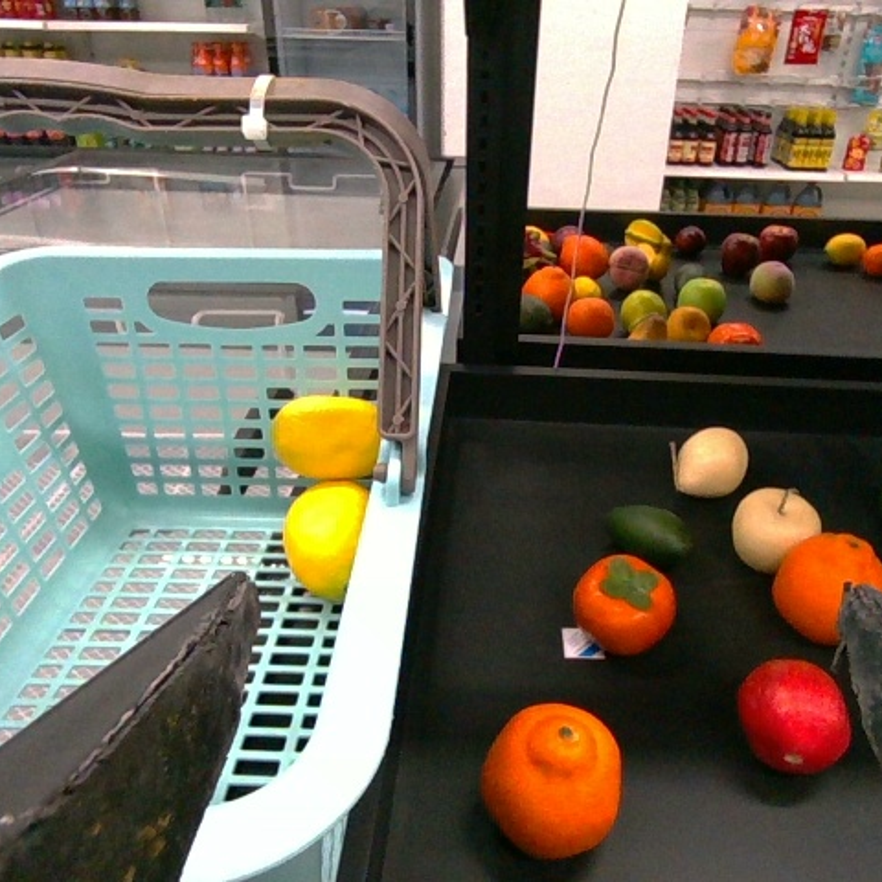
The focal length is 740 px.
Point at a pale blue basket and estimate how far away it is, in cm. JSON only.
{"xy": [89, 473], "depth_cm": 49.2}
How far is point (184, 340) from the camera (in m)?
0.468
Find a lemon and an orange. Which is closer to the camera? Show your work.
Lemon: at (322, 524), depth: about 42.3 cm
Orange: at (824, 565), depth: about 62.6 cm
Depths: 42.3 < 62.6
Closer to the camera: lemon
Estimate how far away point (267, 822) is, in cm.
19.5
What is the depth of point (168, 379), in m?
0.480
